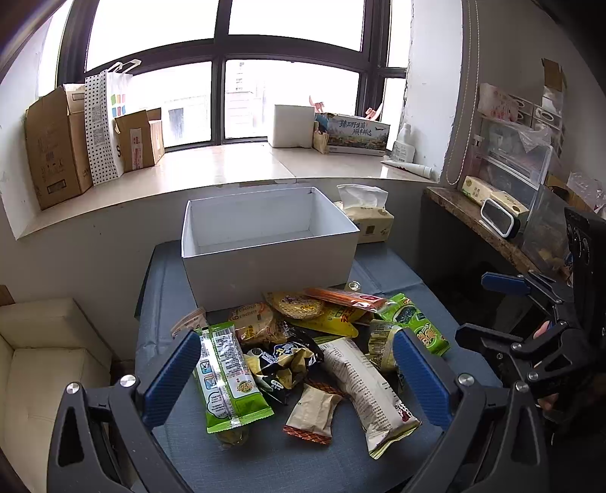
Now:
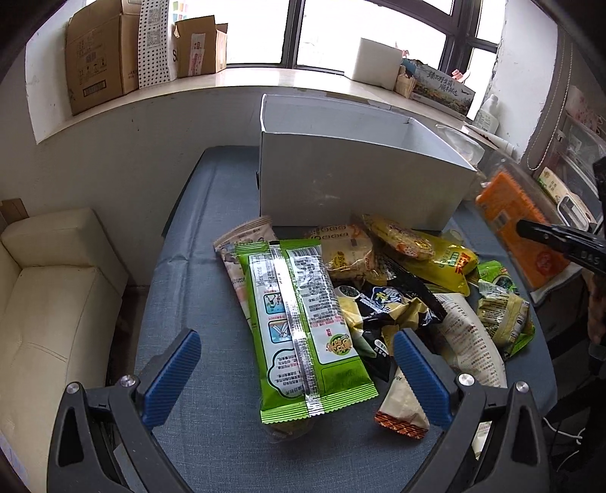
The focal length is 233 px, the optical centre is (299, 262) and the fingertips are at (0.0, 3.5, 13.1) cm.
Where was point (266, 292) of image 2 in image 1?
[201, 361]
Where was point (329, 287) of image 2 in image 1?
[237, 353]
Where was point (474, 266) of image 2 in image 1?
[364, 311]
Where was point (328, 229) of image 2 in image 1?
[244, 309]
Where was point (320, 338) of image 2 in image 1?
[233, 384]
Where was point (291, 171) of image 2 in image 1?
[208, 278]
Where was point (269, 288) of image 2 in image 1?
[202, 359]
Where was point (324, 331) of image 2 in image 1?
[235, 379]
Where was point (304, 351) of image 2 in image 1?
[224, 392]
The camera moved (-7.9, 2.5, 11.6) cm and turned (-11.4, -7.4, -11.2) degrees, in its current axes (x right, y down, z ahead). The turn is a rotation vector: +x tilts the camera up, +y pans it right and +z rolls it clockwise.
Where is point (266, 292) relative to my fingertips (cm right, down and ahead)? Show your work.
In image 1: (201, 361)
Lens distortion: too large to triangulate
Depth ~ 17.2 cm
Right of the camera = (x - centre x) * depth / focal length = (266 - 299) * 17.2 / 233 = -2.4 cm
Down from the camera = (y - centre y) * depth / focal length = (292 - 262) * 17.2 / 233 = 2.2 cm
From the fingertips = (right, down, depth) - fingertips = (-2.4, 2.2, 17.2) - (0.0, 3.5, 13.1) = (-2.4, -1.3, 4.1) cm
Would closing now pinch that exact spot? no
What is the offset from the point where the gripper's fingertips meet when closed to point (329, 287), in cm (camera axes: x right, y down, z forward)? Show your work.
In image 1: (237, 353)
Lens distortion: too large to triangulate
Depth ~ 18.0 cm
Right of the camera = (x - centre x) * depth / focal length = (329 - 299) * 18.0 / 233 = 2.3 cm
Down from the camera = (y - centre y) * depth / focal length = (287 - 262) * 18.0 / 233 = 1.9 cm
From the fingertips = (right, down, depth) - fingertips = (2.3, 1.9, 18.0) - (0.0, 3.5, 13.1) = (2.3, -1.6, 4.9) cm
Would closing now pinch that exact spot? no
